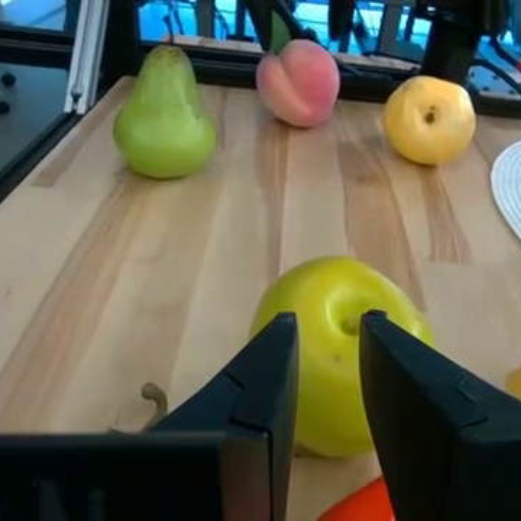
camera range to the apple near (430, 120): 0.378 metres.
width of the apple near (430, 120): 0.076 metres.
